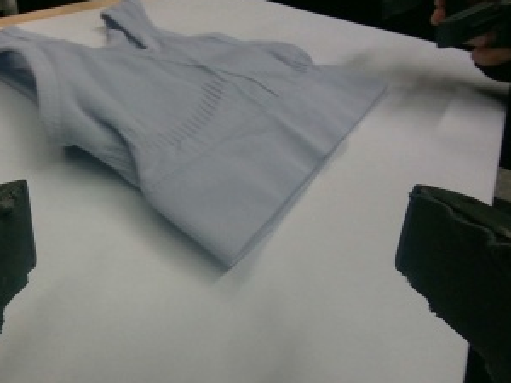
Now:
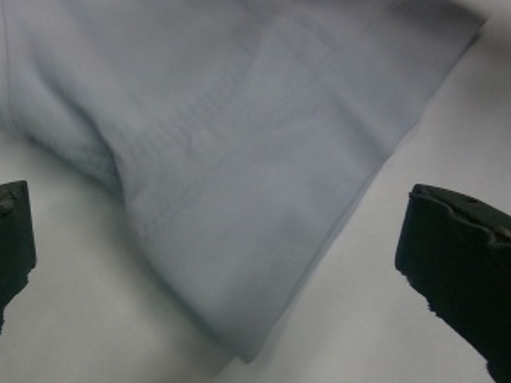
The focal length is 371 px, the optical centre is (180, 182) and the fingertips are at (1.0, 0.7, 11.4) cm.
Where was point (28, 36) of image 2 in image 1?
[72, 86]
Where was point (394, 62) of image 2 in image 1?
[321, 105]
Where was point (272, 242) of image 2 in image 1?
[241, 201]
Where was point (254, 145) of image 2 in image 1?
[224, 147]
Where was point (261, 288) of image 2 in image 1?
[236, 224]
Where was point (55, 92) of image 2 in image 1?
[89, 114]
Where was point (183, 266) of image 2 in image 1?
[179, 207]
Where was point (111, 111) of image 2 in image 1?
[127, 121]
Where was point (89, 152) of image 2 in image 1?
[113, 148]
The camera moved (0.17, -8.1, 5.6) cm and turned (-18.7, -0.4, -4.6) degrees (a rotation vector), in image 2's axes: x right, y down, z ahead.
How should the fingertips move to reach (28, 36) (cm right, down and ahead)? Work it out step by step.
Same point in image 1: (72, 86)
Lens distortion: small
Corrected for the turn = (72, 86) rotated by (18.7, 0.4, 4.6) degrees = (72, -71)
Parallax in y = -71 - 36 = -107 px
Pixels from centre = -71 - 182 = -253 px
Depth = (focal length * move down - pixels from centre * move ahead) / parallax = (371 * (-8.1) - (-253) * 5.6) / (-107) = (-3005.1 - (-1416.8)) / (-107) = -1588.3 / (-107) = 14.8 cm
Right of the camera = (x - centre x) * depth / focal length = (28 - 180) * 14.8 / 371 = -6.1 cm
Down from the camera = (y - centre y) * depth / focal length = (36 - 182) * 14.8 / 371 = -5.8 cm
Offset = (right, down, depth) - fingertips = (-6.1, -5.8, 14.8) - (1.0, 0.7, 11.4) = (-7.1, -6.5, 3.4) cm
Is that point where the fingertips would close? no
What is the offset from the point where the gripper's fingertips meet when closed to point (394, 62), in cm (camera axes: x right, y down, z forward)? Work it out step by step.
Same point in image 1: (321, 105)
Lens distortion: small
Corrected for the turn = (321, 105) rotated by (18.7, 0.4, 4.6) degrees = (354, -22)
Parallax in y = -22 - 62 = -84 px
Pixels from centre = -22 - 182 = -204 px
Depth = (focal length * move down - pixels from centre * move ahead) / parallax = (371 * (-8.1) - (-204) * 5.6) / (-84) = (-3005.1 - (-1142.4)) / (-84) = -1862.7 / (-84) = 22.2 cm
Right of the camera ≈ 12.9 cm
Down from the camera ≈ -7.3 cm
Offset = (right, down, depth) - fingertips = (12.9, -7.3, 22.2) - (1.0, 0.7, 11.4) = (11.9, -8.0, 10.8) cm
Is that point where the fingertips would close? no
